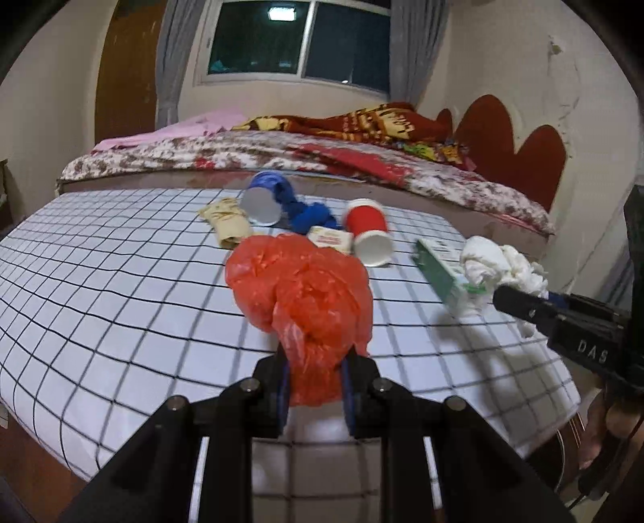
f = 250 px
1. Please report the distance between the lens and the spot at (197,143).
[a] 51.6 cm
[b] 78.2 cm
a
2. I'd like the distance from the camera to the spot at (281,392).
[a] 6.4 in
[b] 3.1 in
b
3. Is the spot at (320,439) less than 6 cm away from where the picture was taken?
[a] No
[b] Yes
a
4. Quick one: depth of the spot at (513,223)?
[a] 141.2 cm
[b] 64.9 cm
b
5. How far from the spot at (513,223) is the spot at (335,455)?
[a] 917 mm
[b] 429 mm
a
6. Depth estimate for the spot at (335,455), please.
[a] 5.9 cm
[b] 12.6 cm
b
